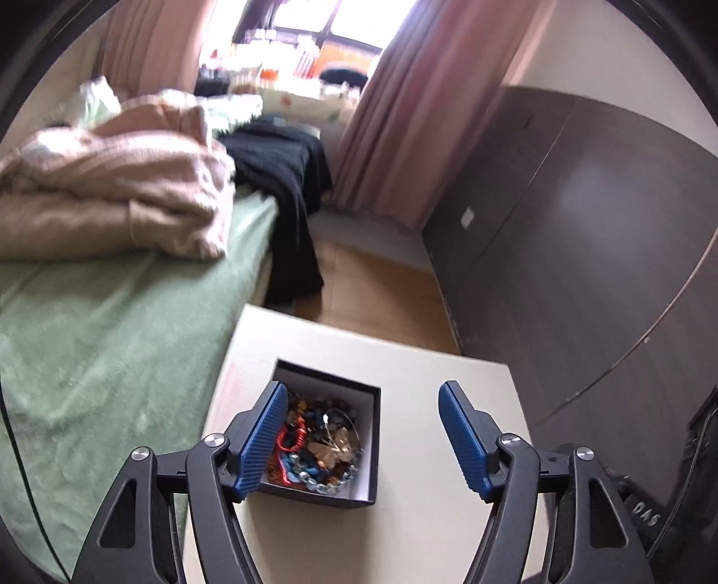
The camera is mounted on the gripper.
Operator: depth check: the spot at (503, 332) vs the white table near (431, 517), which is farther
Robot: spot at (503, 332)
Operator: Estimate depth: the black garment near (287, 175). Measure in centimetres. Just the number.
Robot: 61.2
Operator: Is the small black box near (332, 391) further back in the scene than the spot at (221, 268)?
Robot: No
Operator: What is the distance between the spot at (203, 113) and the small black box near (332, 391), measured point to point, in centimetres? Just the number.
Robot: 60.0
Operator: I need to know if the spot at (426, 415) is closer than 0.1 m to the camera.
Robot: No
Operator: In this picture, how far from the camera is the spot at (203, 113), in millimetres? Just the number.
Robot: 398
